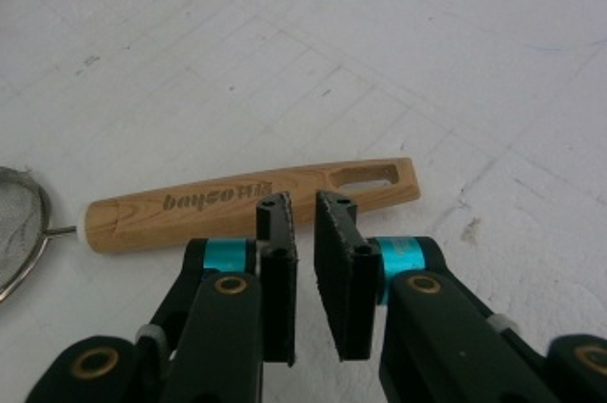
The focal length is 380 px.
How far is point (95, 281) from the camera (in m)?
0.15
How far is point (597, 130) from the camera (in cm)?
14.5
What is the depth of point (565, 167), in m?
0.14
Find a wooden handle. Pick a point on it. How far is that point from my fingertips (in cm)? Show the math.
Where the fingertips would meet: pixel (292, 232), depth ≈ 11.2 cm
Wooden handle: pixel (204, 209), depth ≈ 13.1 cm
Ahead = object depth - fingertip depth = 13.1 - 11.2 = 1.9 cm
Right of the fingertips ≈ -2.9 cm
Down from the fingertips ≈ -0.7 cm
Distance = √(ahead² + right² + down²) = √(1.9² + (-2.9)² + (-0.7)²) = 3.5 cm
